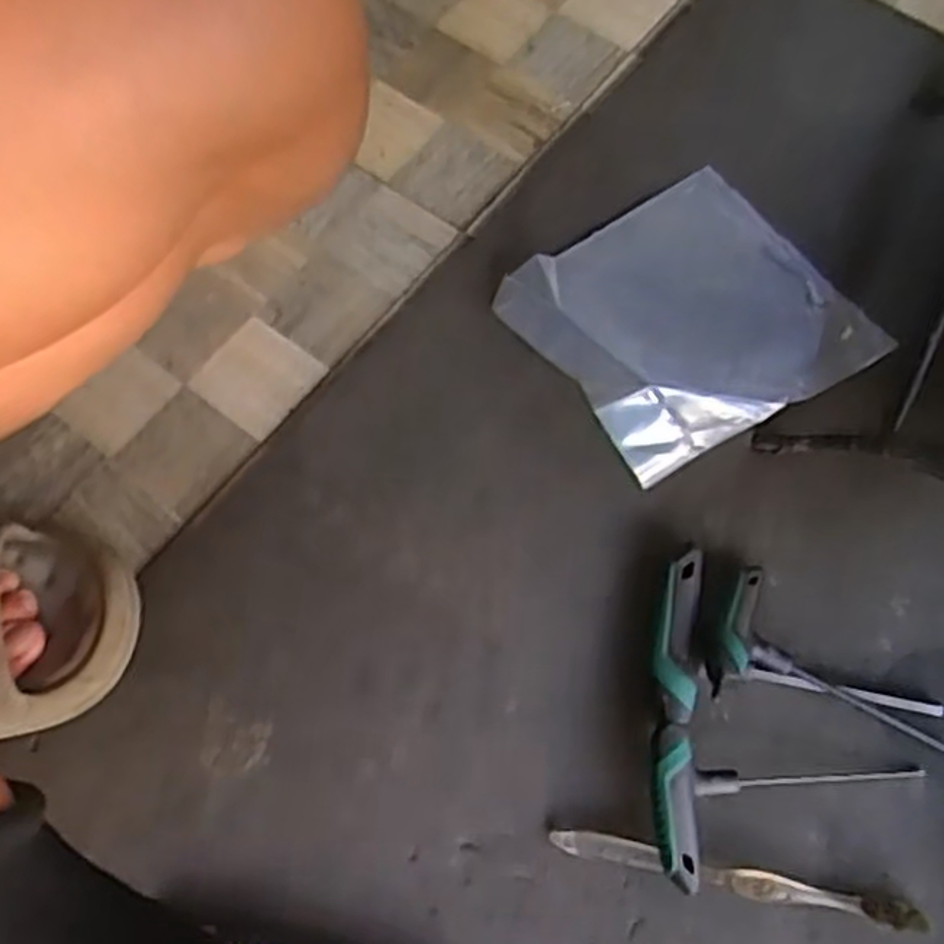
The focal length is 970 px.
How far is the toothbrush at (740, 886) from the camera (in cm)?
48.4
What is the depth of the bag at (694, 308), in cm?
60.7
